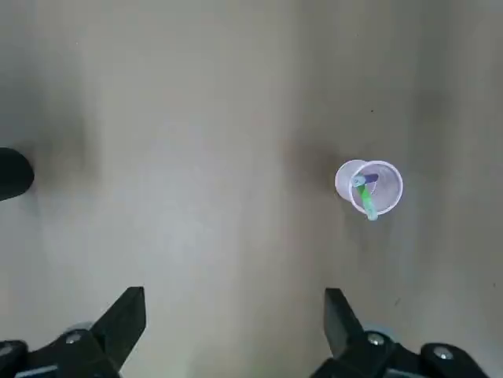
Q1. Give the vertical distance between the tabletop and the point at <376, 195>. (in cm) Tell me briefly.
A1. Its height is 4.6cm.

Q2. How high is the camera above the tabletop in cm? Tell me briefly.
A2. The camera is at 58.7cm.

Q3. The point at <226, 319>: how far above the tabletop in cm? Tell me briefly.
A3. It's 0.0cm up.

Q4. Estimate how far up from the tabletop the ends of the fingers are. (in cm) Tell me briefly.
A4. The tips are 44.2cm up.

